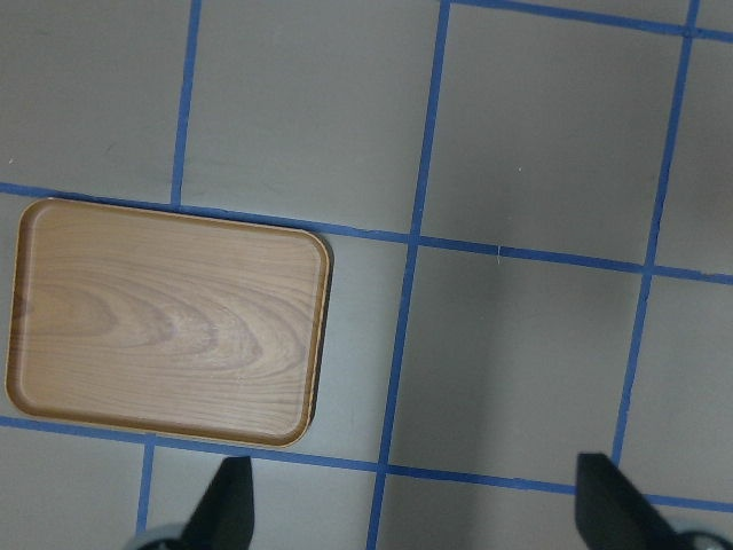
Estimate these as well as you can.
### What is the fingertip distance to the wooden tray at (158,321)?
44.1 centimetres

